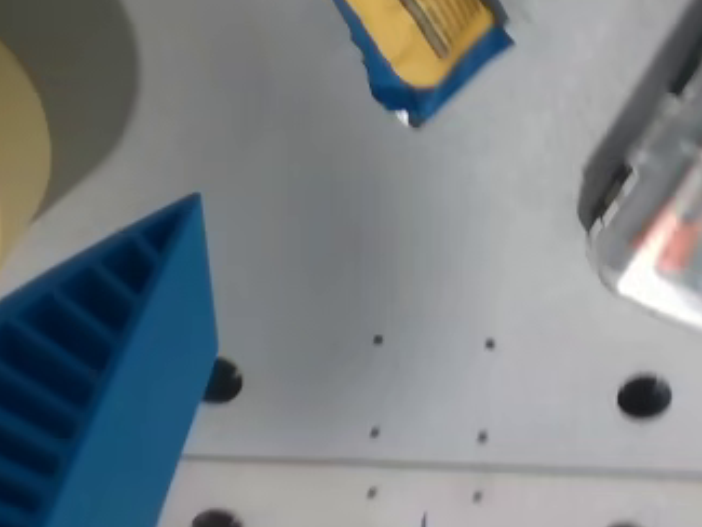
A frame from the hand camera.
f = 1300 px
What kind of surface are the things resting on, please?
A smooth grey surface with holes

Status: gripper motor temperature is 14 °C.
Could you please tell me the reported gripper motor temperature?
14 °C

From the camera, how far is the grey table at (426,392)?
approximately 42.9cm

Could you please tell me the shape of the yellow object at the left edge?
Its visible edge is rounded, like part of a circle.

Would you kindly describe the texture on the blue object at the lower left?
Parallel ridges with dark grooves

